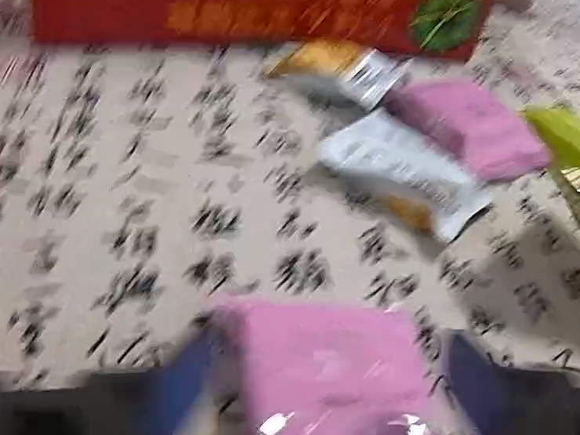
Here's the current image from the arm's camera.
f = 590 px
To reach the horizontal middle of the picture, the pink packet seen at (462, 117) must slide left.
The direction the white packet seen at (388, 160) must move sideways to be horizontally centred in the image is left.
